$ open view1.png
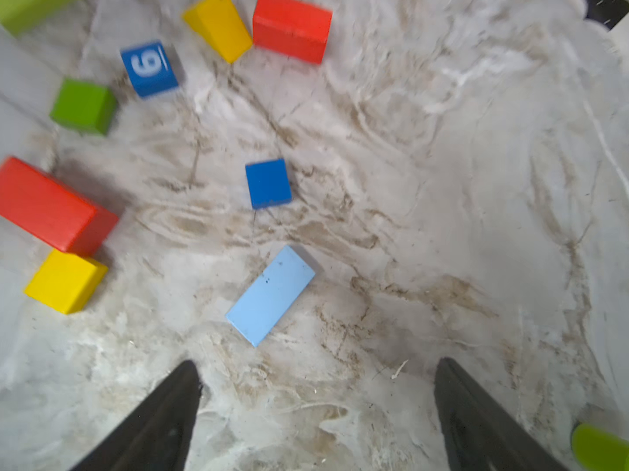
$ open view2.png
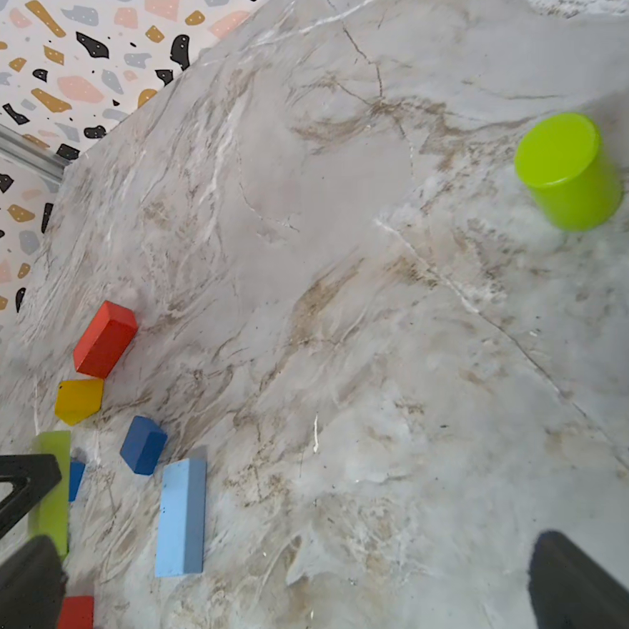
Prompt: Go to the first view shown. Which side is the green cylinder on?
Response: Right

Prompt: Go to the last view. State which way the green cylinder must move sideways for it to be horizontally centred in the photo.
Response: Left

